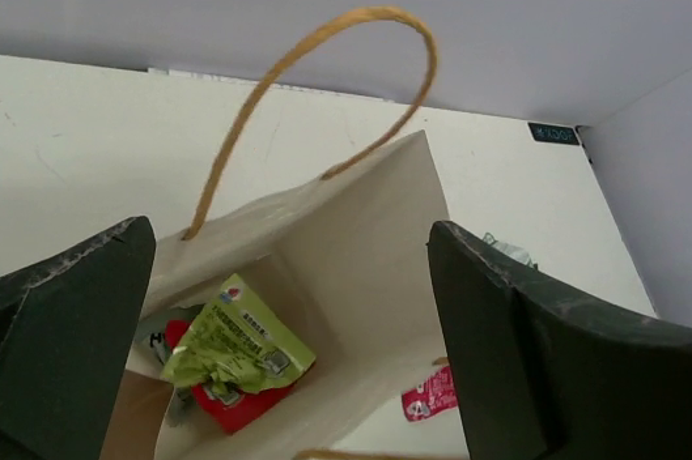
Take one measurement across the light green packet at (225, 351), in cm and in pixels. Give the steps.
Physical size ≈ 8.0 cm
Edges: (194, 320), (263, 389)
Size in the image = sqrt((263 - 194)^2 + (389 - 320)^2) = 98 px
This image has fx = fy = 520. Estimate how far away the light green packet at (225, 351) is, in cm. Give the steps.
Distance = focal length * physical size / size in the image = 520 * 8.0 / 98 = 42.4 cm
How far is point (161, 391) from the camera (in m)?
0.397
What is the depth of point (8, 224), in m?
0.413
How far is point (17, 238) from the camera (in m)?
0.411
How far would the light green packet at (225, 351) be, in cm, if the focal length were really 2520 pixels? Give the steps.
Distance = focal length * physical size / size in the image = 2520 * 8.0 / 98 = 205.7 cm
